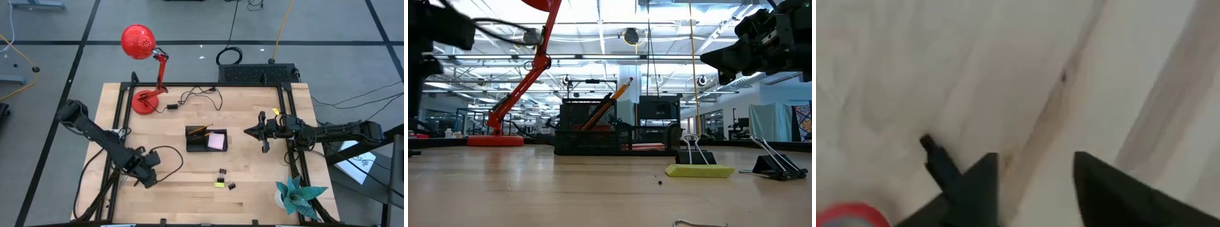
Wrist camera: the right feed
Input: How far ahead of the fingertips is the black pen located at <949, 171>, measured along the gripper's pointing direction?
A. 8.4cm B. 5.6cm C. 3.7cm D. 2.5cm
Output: C
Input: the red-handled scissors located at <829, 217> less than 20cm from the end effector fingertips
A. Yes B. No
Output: A
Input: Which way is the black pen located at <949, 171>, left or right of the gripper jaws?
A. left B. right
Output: A
